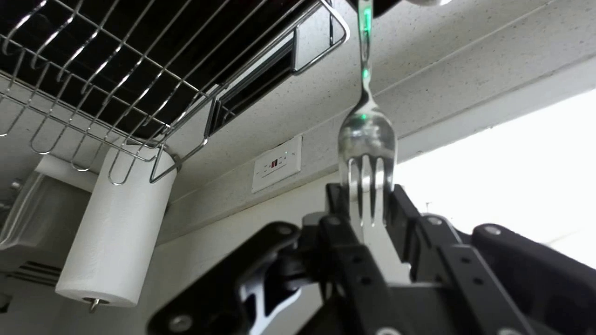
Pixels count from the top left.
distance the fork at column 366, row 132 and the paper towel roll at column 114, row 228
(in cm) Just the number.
55.5

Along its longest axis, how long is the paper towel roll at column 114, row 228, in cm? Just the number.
26.6

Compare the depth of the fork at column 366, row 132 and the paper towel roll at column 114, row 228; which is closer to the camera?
fork

